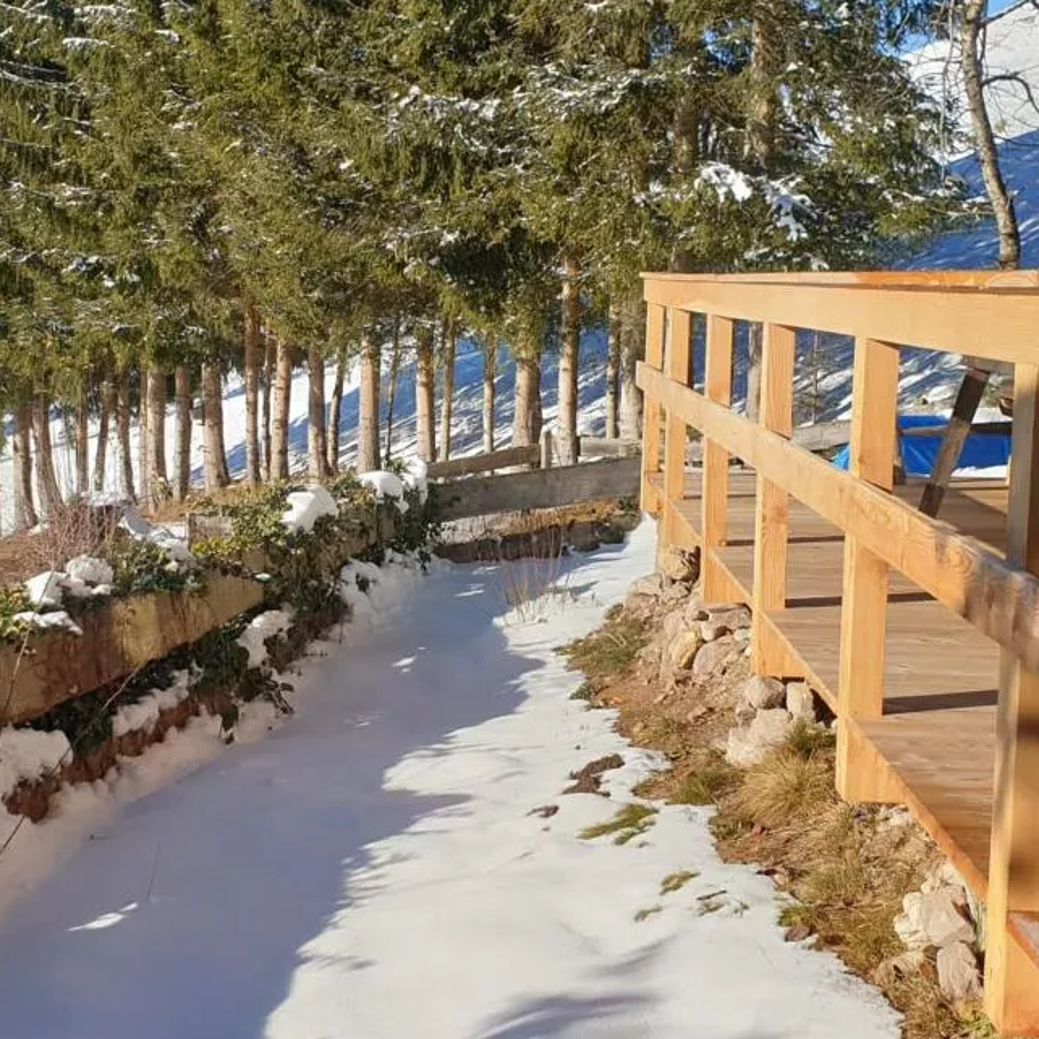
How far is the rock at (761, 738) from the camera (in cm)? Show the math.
Opposite edges: (724, 759), (793, 713)
Physical size ≈ 27.6 cm
Size in the image = √((793 − 724)² + (759 − 713)²) = 83 px
Focal length ≈ 1470 px
Distance = focal length × physical size / size in the image = 1470 × 27.6 / 83 = 488.8 cm
